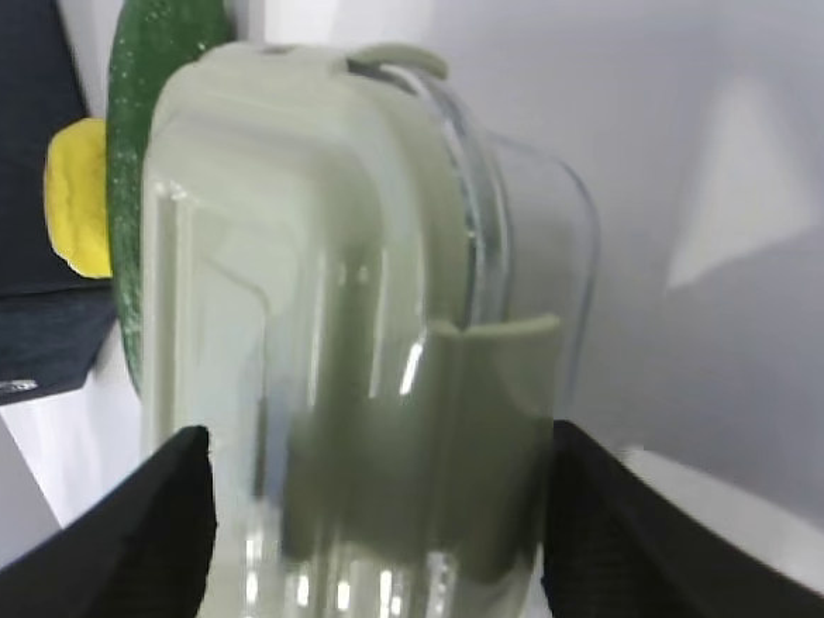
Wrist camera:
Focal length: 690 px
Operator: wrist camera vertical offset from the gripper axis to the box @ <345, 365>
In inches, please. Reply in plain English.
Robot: It's 1.0 inches up.
